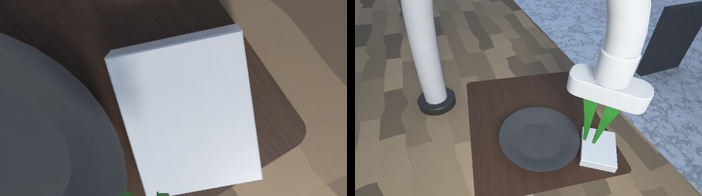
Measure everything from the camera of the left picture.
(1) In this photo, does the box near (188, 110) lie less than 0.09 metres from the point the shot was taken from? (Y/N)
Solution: N
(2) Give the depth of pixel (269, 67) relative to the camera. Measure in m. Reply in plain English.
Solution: Somewhere near 0.198 metres.
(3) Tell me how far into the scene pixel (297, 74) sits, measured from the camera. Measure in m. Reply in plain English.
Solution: It's roughly 0.199 metres from the lens.
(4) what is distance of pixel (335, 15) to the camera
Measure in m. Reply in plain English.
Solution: 0.187 metres, roughly.
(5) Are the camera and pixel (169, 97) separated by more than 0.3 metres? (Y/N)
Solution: N
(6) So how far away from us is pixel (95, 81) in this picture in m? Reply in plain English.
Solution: Estimated at 0.202 metres.
